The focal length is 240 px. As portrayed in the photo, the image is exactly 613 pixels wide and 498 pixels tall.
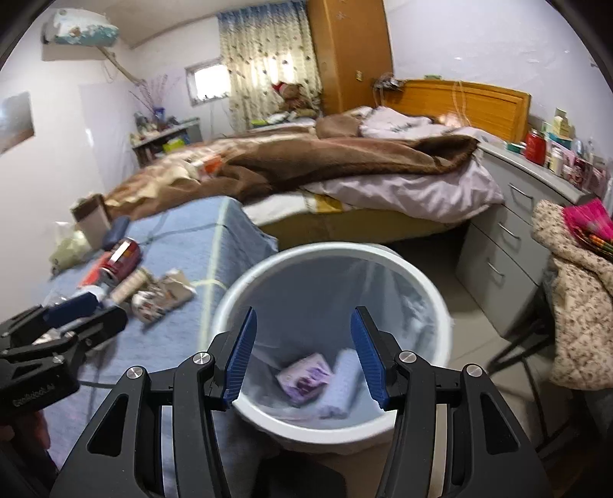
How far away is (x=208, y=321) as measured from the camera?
9.55 inches

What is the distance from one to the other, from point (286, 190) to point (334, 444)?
2.302 feet

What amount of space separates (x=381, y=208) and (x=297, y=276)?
1.467 ft

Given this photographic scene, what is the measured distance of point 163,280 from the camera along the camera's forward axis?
264 mm

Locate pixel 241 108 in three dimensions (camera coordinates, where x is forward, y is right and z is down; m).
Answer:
(2.211, -0.648, -1.620)

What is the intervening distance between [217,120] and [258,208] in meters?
2.30

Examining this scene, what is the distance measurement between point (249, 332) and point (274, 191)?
2.240 ft

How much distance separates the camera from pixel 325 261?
0.31 meters

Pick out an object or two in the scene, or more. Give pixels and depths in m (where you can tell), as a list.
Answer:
- white trash bin [433, 307]: 0.209 m
- purple packet [307, 377]: 0.284 m
- pale wrapper [345, 379]

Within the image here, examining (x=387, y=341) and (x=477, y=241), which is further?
(x=477, y=241)

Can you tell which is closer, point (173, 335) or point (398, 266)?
point (173, 335)

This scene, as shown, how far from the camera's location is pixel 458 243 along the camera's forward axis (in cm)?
100.8

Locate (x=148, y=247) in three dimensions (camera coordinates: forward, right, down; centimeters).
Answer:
(38.9, -29.2, -1.3)

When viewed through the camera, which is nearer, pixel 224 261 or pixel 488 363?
pixel 224 261

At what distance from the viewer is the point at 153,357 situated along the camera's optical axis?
0.20 meters

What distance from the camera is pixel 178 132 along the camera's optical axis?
2044 millimetres

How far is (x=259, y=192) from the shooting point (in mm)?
723

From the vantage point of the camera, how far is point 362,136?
0.91 metres
